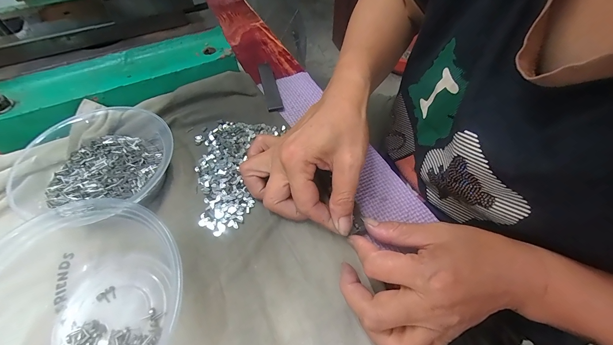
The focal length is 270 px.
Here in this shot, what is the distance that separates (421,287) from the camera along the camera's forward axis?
0.17m

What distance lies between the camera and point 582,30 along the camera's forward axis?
0.16 metres

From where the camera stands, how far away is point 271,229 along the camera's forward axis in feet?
0.77

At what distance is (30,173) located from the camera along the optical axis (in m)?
0.26

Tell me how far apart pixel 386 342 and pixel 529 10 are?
234 mm

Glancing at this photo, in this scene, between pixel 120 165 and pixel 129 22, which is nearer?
pixel 120 165

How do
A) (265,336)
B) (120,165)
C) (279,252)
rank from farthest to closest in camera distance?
1. (120,165)
2. (279,252)
3. (265,336)

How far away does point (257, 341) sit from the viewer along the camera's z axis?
190 mm

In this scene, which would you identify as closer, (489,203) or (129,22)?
(489,203)

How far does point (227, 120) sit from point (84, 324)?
0.21 m

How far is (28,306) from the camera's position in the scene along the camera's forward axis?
8.36 inches

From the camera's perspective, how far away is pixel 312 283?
211mm

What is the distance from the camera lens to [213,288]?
8.18 inches

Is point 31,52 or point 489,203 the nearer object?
point 489,203

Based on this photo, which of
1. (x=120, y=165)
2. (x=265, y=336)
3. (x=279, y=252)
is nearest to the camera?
(x=265, y=336)

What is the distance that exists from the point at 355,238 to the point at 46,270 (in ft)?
0.84

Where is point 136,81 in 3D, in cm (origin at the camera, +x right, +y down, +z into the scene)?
(-18.1, -9.7, 29.0)

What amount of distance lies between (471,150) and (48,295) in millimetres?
351

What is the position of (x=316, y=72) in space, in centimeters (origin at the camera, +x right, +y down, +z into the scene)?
(5.6, -57.9, 157.9)

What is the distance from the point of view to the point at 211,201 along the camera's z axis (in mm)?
250

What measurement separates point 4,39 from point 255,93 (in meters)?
0.26

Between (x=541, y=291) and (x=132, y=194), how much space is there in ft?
1.03

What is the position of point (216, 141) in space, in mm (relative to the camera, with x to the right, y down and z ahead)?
(-96, -33, 290)
